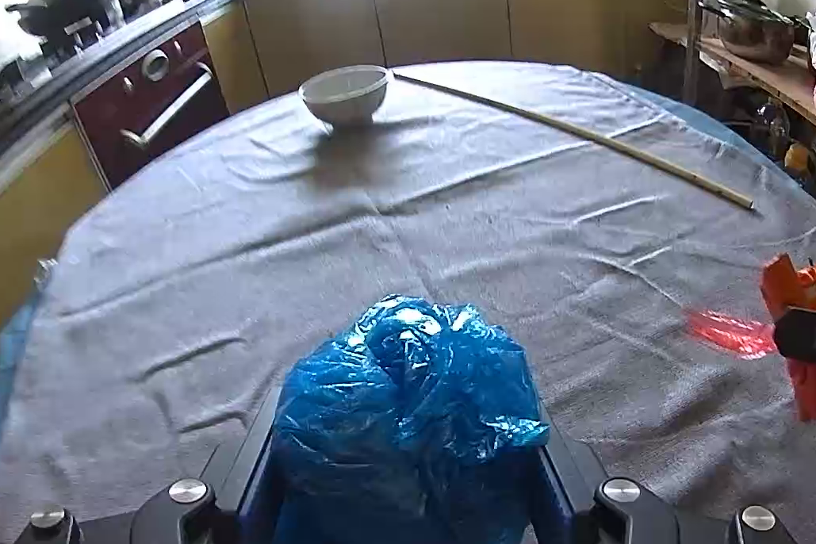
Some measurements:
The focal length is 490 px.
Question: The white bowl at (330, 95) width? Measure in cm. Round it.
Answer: 10 centimeters wide.

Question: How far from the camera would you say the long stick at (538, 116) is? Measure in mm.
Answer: Looks like 555 millimeters.

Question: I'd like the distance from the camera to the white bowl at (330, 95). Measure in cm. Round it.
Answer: Its depth is about 62 centimeters.

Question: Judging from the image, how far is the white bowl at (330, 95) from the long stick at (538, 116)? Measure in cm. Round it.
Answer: Estimated: 27 centimeters.

